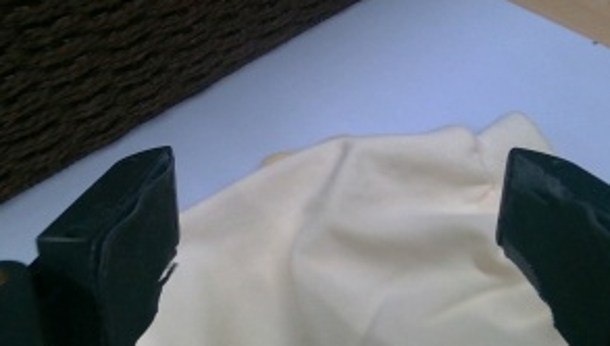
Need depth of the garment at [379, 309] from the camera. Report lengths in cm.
15.4 centimeters.
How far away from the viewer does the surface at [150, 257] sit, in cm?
8.0 centimeters.
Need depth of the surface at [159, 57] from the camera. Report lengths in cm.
20.4 centimeters.
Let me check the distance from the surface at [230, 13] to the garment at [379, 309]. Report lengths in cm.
15.3 centimeters.
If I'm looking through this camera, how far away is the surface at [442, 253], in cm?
16.0 centimeters.
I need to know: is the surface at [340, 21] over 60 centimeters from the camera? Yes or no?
No.
